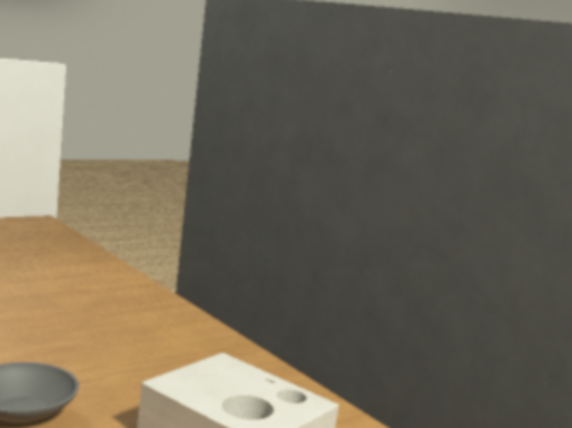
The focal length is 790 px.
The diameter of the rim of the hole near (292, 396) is 3.2 centimeters.
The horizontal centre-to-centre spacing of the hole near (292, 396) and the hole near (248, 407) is 5.6 centimeters.
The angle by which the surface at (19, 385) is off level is 37°.
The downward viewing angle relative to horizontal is 13°.
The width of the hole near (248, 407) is 5.2 centimeters.
